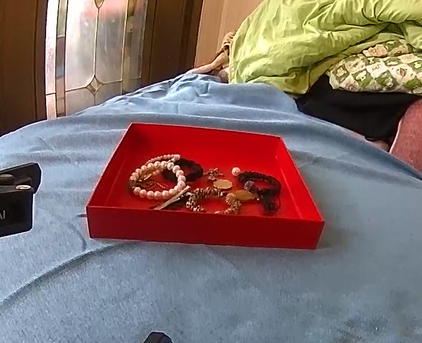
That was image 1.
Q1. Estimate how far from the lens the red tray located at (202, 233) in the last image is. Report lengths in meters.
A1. 0.330 m

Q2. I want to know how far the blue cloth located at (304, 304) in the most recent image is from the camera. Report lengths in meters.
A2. 0.266 m

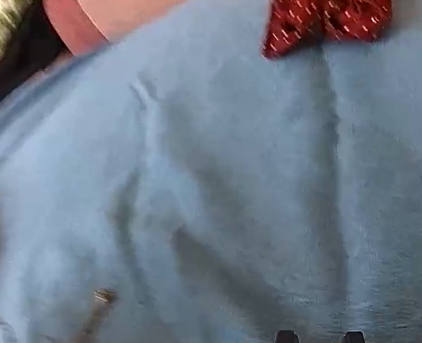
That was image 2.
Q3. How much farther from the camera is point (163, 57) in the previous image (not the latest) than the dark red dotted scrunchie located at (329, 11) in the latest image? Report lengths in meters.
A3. 1.023 m

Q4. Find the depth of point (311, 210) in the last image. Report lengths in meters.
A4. 0.173 m

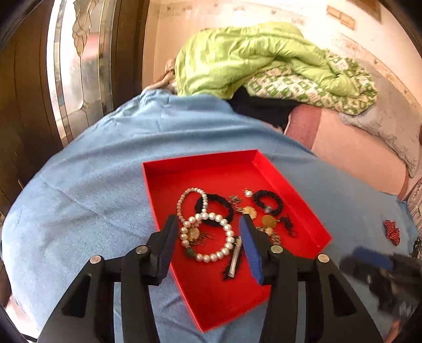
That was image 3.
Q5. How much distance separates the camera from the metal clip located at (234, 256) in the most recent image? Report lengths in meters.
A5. 0.185 m

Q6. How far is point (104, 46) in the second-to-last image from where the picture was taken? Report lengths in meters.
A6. 0.591 m

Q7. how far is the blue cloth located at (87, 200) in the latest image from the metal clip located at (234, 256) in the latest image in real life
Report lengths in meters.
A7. 0.233 m

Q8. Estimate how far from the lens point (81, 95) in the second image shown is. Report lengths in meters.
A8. 0.482 m

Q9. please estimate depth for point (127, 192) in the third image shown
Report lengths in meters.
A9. 0.234 m

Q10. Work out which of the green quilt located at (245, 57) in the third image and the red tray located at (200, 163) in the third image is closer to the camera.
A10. the red tray

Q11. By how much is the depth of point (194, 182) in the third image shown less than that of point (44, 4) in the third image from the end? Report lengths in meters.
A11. 0.584 m

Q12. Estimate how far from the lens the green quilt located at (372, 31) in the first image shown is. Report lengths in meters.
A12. 0.709 m

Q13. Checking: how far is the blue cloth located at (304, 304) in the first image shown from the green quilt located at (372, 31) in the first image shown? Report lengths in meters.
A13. 0.691 m

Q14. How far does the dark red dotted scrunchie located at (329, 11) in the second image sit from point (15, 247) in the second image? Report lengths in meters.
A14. 0.323 m

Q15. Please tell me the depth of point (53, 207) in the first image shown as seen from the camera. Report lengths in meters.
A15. 0.373 m

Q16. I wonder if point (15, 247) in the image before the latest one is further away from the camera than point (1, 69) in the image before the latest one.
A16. nope

